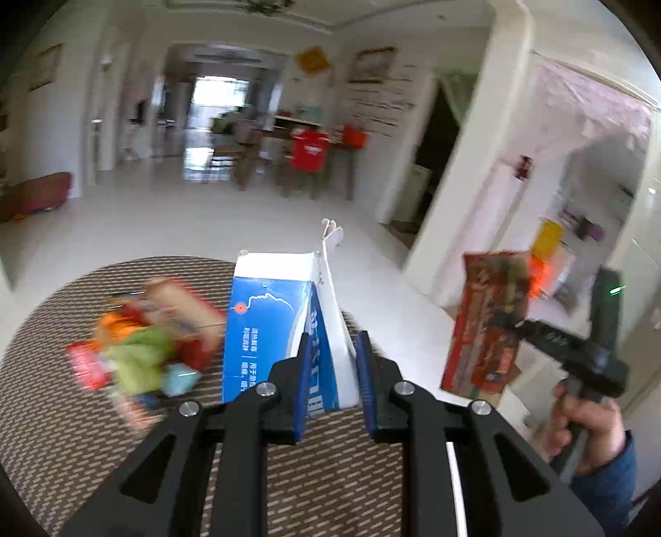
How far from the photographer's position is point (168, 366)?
19.8cm

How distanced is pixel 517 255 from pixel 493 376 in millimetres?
129

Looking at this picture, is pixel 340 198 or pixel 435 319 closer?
pixel 435 319

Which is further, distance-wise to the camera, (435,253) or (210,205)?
(210,205)

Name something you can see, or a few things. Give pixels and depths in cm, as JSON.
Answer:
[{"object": "flattened red packet", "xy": [487, 321], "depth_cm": 23.3}, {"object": "blue-and-white carton", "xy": [273, 326], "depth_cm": 12.4}]

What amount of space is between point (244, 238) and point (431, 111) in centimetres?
242.7

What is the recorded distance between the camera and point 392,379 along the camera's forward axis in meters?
0.088

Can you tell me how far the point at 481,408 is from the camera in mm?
66

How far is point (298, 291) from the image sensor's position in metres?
0.131

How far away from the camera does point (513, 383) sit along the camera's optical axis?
132.4 centimetres

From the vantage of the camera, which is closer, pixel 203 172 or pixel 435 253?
pixel 435 253

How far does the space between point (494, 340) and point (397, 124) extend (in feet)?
9.934

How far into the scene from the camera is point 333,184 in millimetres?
3791

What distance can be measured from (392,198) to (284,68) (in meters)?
3.131

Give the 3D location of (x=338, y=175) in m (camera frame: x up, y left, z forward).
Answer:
(1.545, -0.107, 3.642)

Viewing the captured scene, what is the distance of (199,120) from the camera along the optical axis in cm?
376.4

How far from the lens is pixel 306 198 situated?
301.5cm

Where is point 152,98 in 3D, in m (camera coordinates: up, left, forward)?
(2.839, 2.844, 2.502)
